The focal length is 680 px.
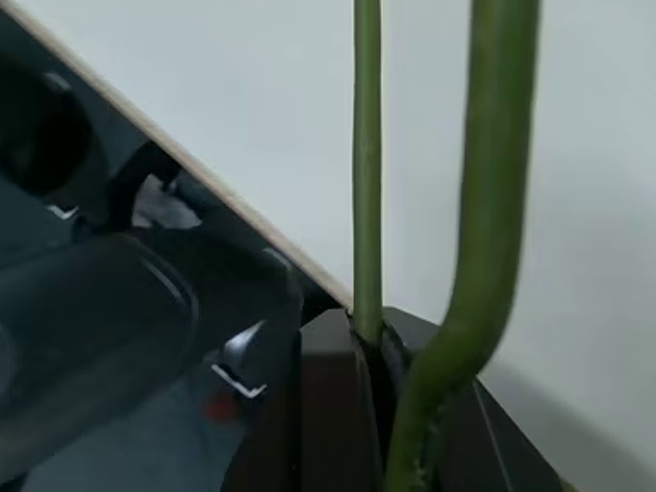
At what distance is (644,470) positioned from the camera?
122 mm

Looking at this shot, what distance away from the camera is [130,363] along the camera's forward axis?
13.40 inches

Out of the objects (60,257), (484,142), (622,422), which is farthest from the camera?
(60,257)

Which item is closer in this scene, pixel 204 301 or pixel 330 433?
pixel 330 433

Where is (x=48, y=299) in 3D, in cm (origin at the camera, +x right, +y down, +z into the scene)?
(-12.7, 2.5, 30.3)

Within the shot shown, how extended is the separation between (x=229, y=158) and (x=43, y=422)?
0.202m

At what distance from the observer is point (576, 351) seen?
0.410 feet

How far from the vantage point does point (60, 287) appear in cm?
31.2

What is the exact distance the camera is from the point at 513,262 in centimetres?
5.0

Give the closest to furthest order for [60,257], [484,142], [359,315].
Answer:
[484,142] < [359,315] < [60,257]

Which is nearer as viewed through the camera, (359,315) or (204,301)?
(359,315)

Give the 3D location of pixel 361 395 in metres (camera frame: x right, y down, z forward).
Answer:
(0.004, 0.016, 0.072)

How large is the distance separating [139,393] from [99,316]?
56mm

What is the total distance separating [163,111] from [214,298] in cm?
27.1

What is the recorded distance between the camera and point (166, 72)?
151mm

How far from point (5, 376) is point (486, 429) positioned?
25.6 centimetres

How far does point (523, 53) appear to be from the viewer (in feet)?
0.154

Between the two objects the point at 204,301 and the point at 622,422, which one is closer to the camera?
the point at 622,422

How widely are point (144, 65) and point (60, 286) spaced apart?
191 millimetres

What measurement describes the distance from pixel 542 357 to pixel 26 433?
23.7 cm

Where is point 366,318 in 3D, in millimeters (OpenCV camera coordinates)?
(5, 9, 85)

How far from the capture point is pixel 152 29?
153 millimetres

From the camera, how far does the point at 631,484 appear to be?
12.2 centimetres
